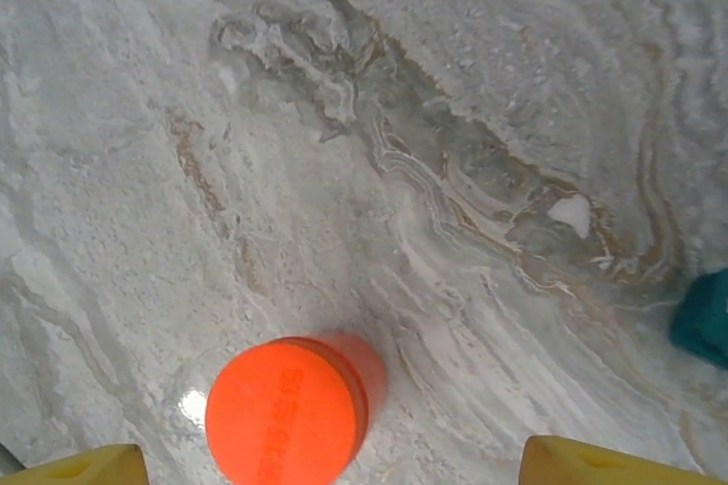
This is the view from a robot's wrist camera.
**Question:** Suppose I mirror this picture across its horizontal axis. Would the teal container @ x=714, y=322 then appear on the left or right?
**Answer:** right

**Question:** Is the teal container @ x=714, y=322 more or less of a hazard to an arm working on the left side of the view than to one on the right?
**Answer:** less

